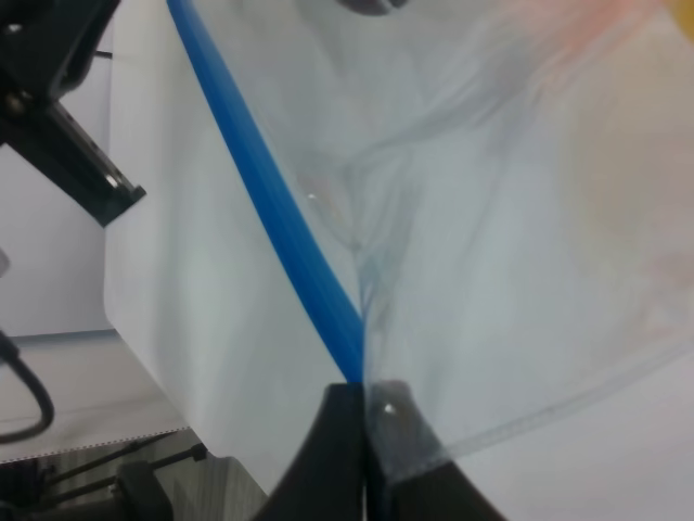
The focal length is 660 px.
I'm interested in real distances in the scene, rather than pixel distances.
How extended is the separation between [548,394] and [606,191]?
0.299 feet

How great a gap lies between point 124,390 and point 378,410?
1.501 meters

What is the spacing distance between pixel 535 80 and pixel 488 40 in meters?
0.034

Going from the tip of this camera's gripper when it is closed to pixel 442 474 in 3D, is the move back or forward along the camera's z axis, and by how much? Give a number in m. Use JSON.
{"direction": "back", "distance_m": 0.034}

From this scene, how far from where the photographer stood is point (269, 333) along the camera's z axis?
0.498 m

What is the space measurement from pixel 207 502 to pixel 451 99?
7.504 feet

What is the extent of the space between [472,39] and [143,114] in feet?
1.501

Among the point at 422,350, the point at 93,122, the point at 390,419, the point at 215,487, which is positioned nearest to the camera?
the point at 390,419

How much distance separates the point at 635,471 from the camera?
260 millimetres

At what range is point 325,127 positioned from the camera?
408 mm

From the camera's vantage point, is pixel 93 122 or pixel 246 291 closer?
pixel 246 291

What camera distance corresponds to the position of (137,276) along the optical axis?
0.742m

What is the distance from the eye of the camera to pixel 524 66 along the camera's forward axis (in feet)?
0.963

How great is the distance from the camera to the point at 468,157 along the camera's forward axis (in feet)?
1.050

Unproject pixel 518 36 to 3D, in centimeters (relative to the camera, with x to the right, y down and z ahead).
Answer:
(7.5, -10.0, 29.5)

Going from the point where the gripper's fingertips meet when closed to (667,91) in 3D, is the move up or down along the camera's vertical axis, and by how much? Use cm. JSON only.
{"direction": "up", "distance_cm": 9.2}

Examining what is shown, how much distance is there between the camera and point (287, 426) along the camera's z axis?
1.595ft

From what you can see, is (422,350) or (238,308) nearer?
(422,350)

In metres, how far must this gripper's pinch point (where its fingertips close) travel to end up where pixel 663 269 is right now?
0.175

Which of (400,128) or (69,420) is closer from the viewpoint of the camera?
(400,128)

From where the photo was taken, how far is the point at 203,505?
2.385 m

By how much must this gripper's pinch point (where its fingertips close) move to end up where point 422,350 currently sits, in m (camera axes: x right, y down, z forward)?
(0.035, 0.016, 0.219)

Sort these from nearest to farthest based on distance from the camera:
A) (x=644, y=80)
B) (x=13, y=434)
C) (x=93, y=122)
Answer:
(x=644, y=80), (x=93, y=122), (x=13, y=434)

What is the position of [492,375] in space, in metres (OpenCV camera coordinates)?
(0.068, 0.053, 0.312)

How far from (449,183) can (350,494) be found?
0.261 metres

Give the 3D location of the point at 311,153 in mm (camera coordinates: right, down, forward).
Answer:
(-24, -68, 416)

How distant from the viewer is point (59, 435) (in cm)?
155.7
